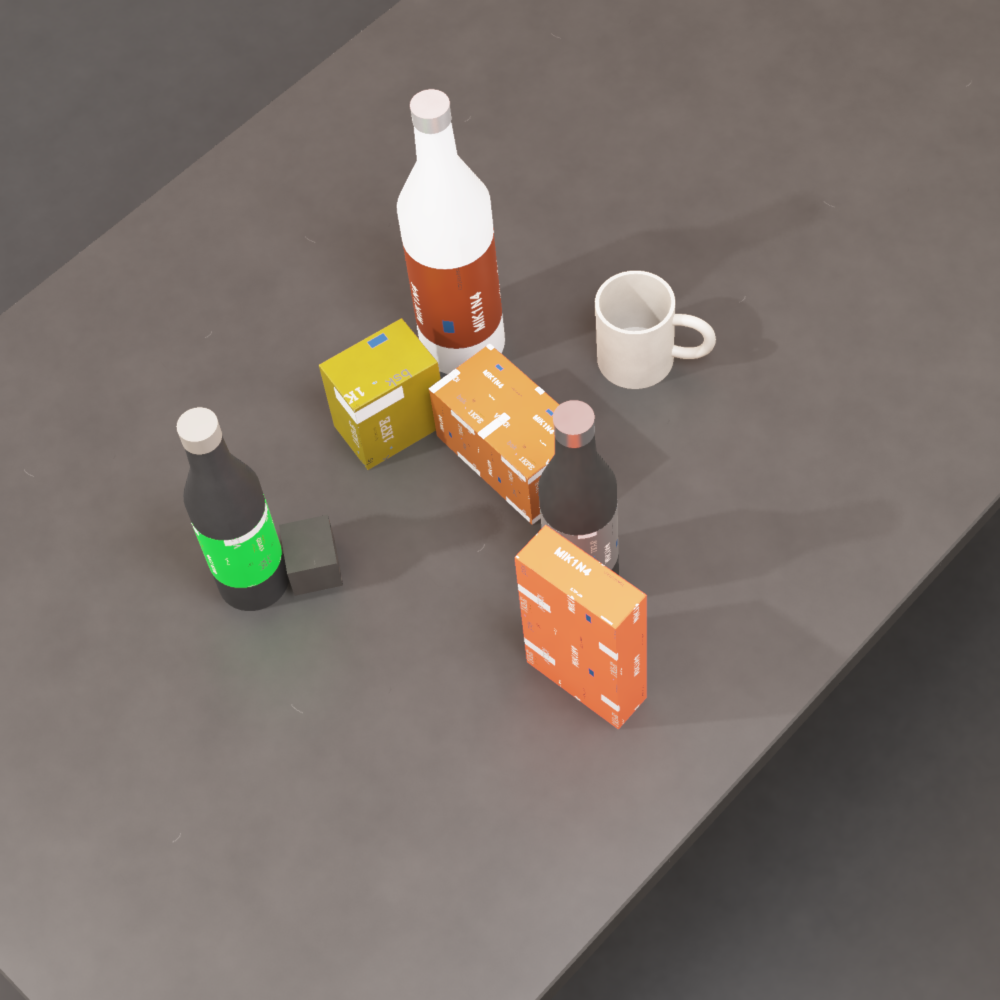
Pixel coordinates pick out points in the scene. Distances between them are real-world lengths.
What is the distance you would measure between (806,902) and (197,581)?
839mm

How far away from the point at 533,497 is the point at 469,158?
1.364ft

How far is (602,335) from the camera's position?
158.6 centimetres

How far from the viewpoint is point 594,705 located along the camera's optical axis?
57.27 inches

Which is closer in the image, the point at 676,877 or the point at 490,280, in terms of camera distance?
the point at 490,280

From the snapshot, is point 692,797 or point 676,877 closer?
point 692,797

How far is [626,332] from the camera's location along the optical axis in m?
1.56

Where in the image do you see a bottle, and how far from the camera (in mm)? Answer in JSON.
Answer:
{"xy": [580, 487], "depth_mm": 1379}

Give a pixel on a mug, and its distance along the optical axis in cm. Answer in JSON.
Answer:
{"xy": [641, 312], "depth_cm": 163.7}

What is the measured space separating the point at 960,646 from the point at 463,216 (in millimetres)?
980

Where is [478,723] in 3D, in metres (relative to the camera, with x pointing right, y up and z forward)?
(-0.017, -0.177, 1.467)

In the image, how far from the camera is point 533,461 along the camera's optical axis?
4.942 feet

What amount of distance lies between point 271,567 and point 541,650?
23.1 cm

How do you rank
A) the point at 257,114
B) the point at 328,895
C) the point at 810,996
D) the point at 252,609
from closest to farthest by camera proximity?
the point at 328,895 < the point at 252,609 < the point at 257,114 < the point at 810,996

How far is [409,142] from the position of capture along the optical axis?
5.892 ft

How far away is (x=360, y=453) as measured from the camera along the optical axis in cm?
158.9

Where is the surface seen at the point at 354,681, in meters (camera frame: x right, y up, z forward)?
(-0.117, -0.146, 1.494)

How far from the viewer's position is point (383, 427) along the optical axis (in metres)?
1.56

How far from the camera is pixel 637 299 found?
162.2 centimetres
